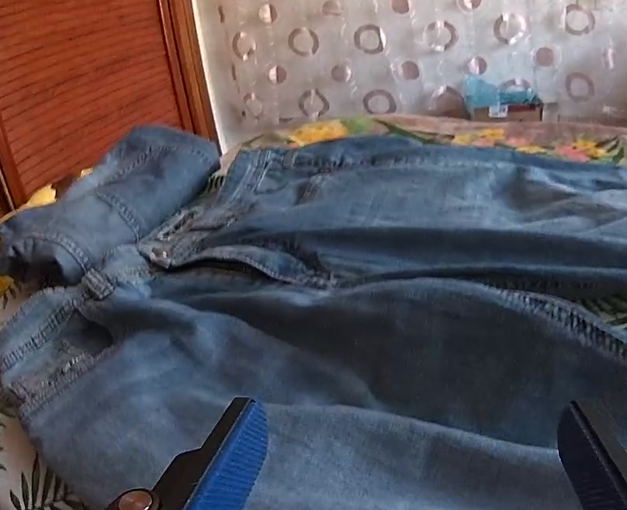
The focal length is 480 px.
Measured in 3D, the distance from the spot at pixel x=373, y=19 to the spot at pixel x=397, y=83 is 0.31 meters.
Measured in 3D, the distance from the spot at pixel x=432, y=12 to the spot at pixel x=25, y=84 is 1.60 meters.
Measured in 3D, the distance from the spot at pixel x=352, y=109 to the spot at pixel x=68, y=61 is 1.41 meters.
